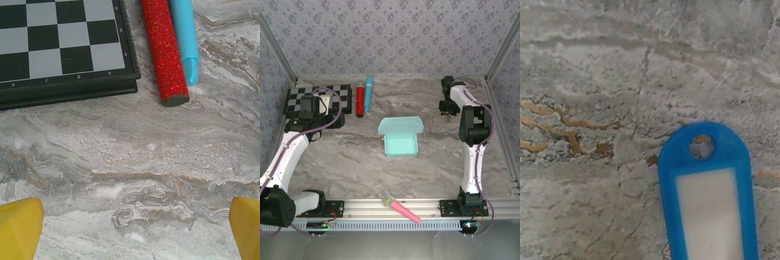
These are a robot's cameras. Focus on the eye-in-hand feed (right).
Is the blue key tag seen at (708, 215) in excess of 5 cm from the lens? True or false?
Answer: true
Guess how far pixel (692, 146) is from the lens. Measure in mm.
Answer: Pixel (692, 146) sits about 88 mm away.
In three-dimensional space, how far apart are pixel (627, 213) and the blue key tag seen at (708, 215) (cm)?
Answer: That's roughly 2.0 cm.
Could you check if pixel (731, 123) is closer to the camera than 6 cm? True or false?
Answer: false
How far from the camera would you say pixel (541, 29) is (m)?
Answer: Looks like 0.080 m.
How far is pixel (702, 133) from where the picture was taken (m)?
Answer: About 0.085 m.
